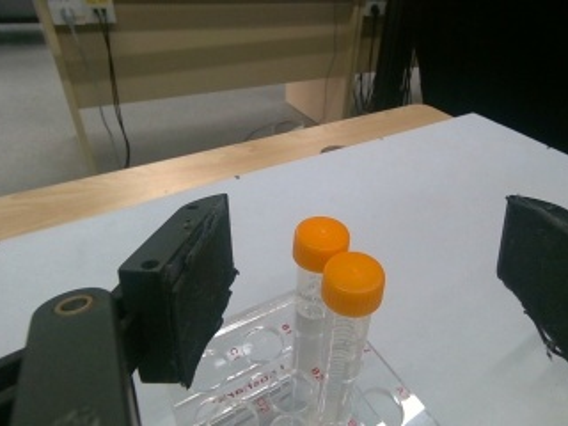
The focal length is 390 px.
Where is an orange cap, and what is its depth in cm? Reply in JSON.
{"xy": [354, 270], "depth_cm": 12.8}
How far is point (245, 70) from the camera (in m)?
1.56
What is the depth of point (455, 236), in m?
0.34
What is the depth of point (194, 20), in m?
1.36
